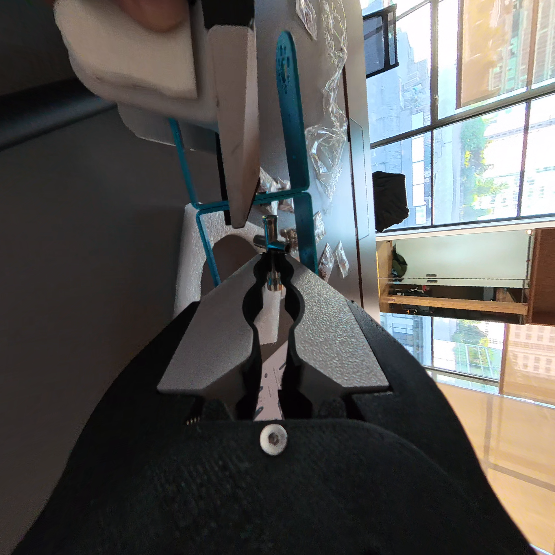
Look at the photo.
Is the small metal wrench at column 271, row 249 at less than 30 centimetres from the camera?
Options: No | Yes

Yes

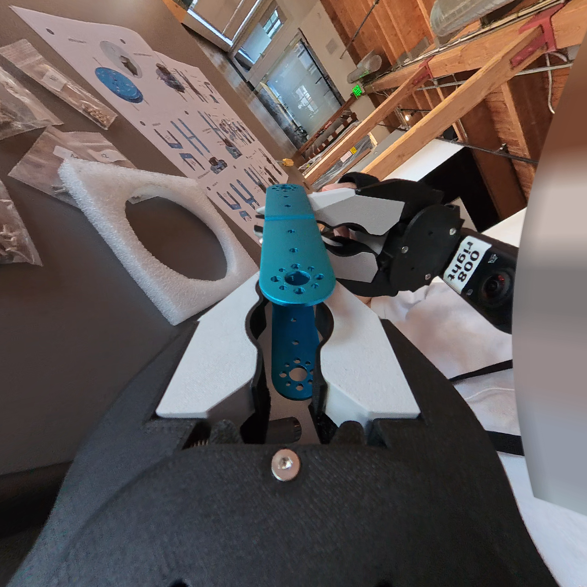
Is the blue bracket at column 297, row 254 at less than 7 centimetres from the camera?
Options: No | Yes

No

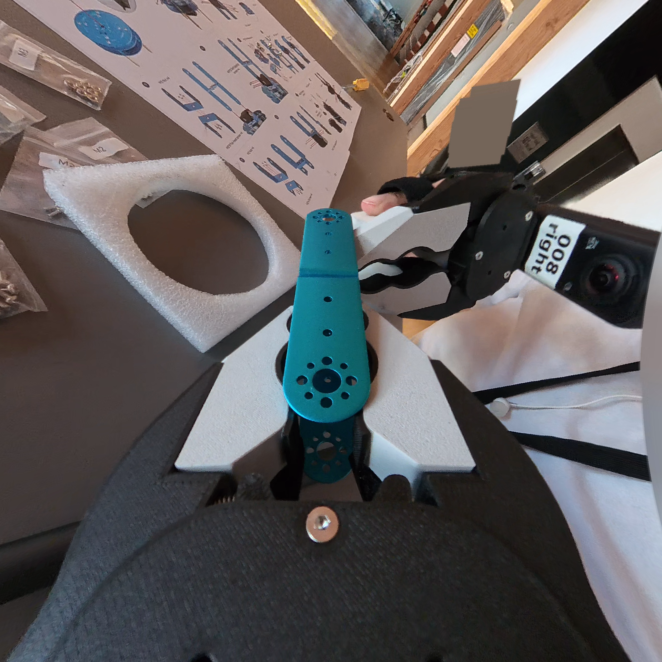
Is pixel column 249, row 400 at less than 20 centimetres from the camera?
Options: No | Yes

Yes

